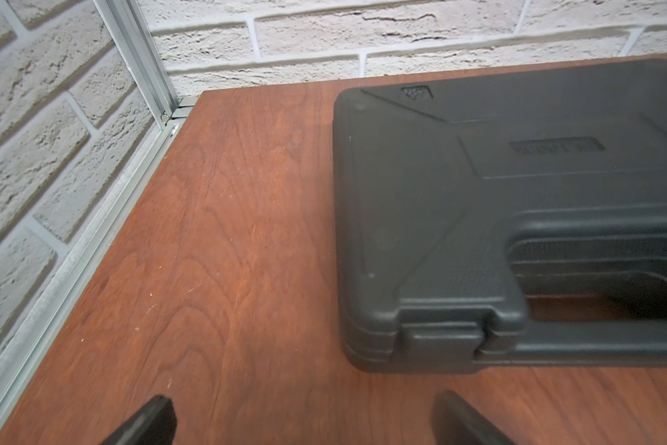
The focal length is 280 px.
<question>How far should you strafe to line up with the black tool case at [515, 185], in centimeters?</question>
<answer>10 centimeters to the right</answer>
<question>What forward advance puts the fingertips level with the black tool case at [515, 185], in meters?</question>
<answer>0.07 meters</answer>
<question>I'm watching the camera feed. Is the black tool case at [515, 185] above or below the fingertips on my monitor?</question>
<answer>above</answer>
